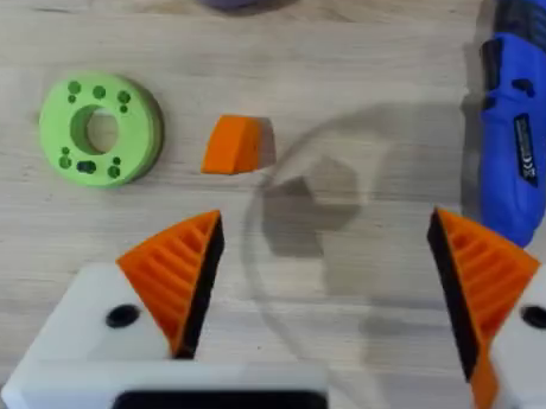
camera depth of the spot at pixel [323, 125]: 0.344 meters
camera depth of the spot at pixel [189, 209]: 0.367 meters
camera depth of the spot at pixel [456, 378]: 0.351 meters
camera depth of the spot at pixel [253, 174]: 0.356 meters
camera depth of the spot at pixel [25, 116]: 0.377 meters
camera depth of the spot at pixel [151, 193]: 0.369 meters
